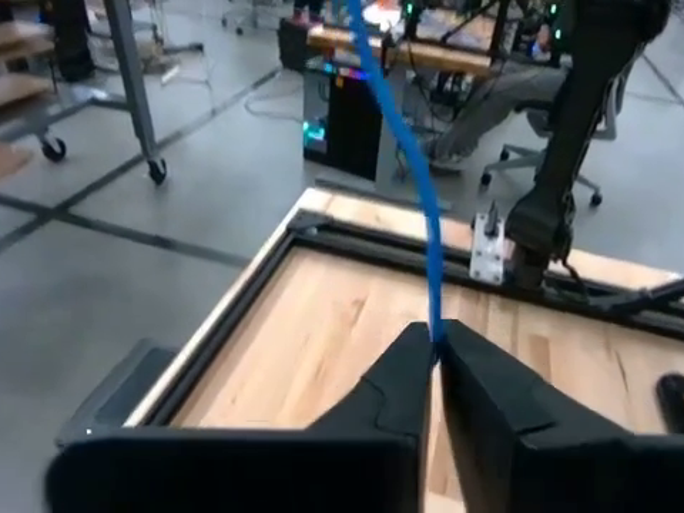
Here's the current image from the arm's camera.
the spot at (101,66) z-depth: 3.35m
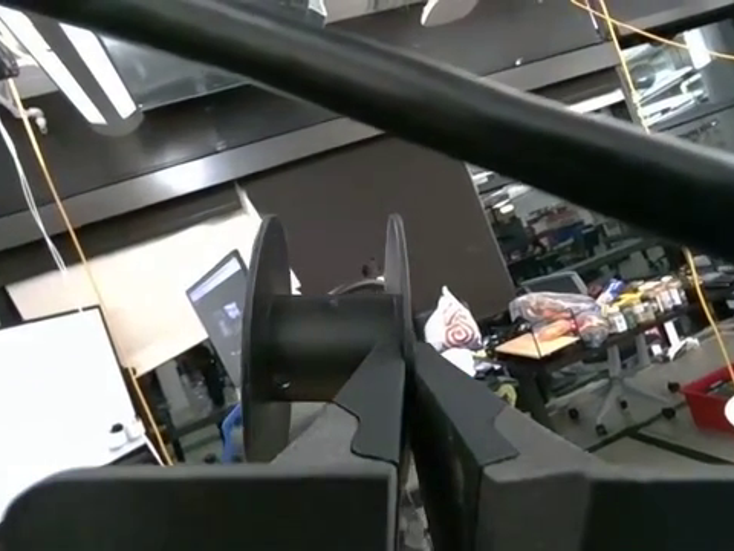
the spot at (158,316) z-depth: 3.19m
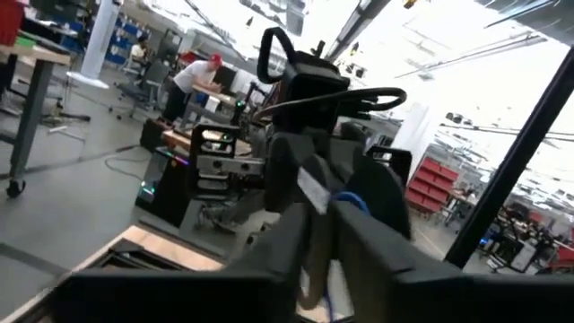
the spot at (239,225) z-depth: 2.76m
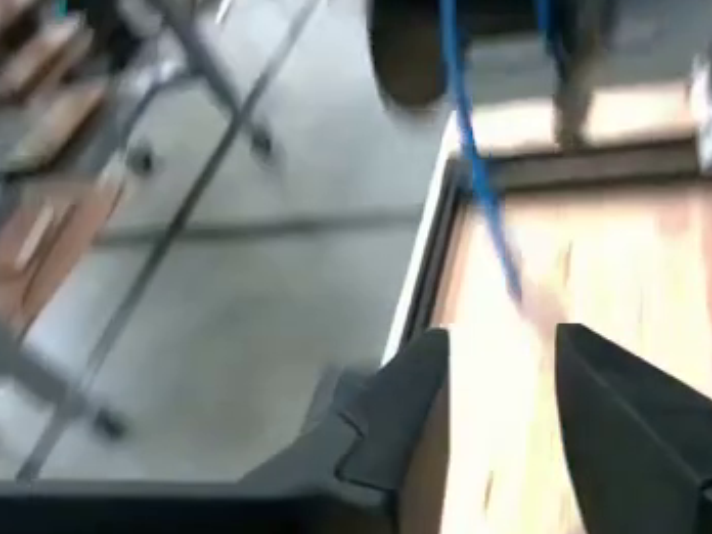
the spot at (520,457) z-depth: 0.56m
